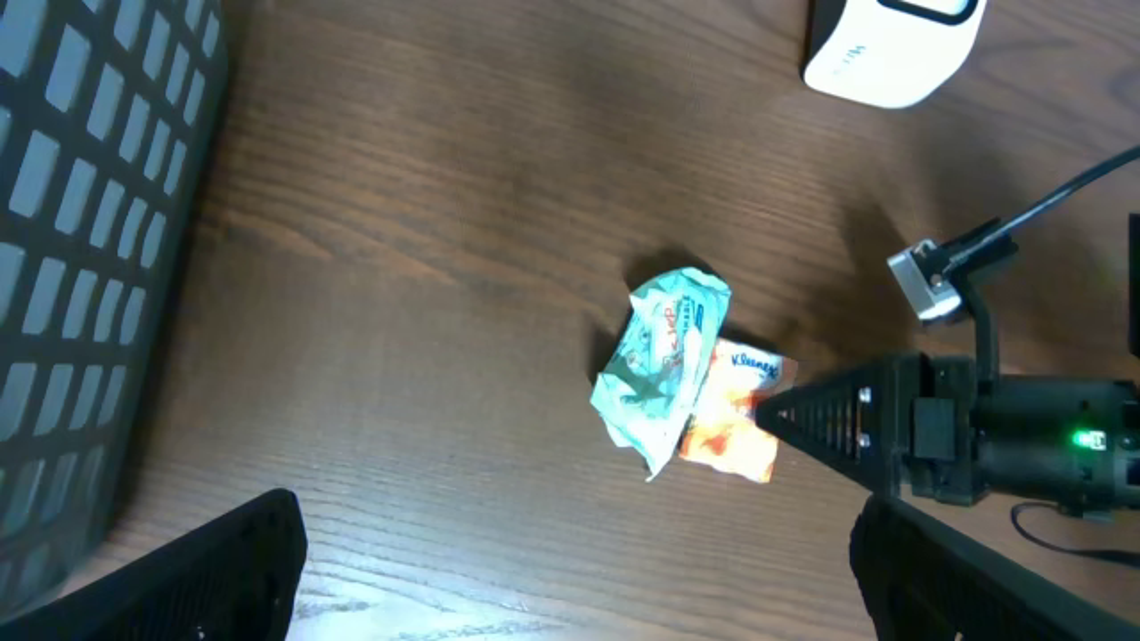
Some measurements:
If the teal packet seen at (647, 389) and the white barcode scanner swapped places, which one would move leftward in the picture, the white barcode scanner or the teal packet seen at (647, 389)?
the white barcode scanner
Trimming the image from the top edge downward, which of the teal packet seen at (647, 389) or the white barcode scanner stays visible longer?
the teal packet
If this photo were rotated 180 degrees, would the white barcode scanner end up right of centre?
no
